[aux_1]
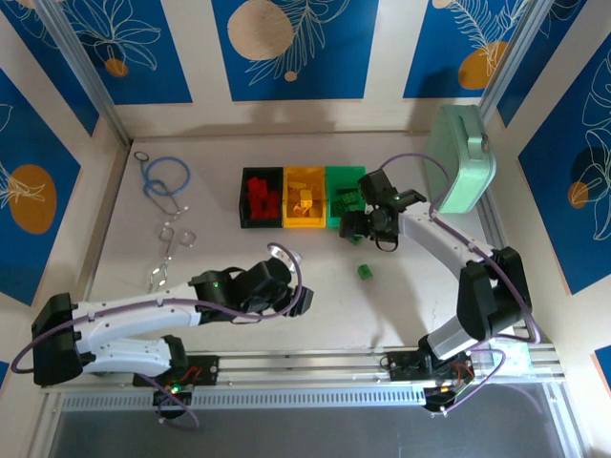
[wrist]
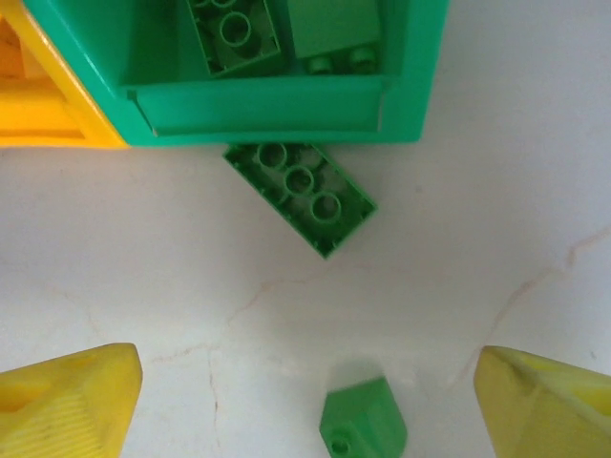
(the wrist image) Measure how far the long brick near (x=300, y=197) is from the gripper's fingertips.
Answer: 8.4 cm
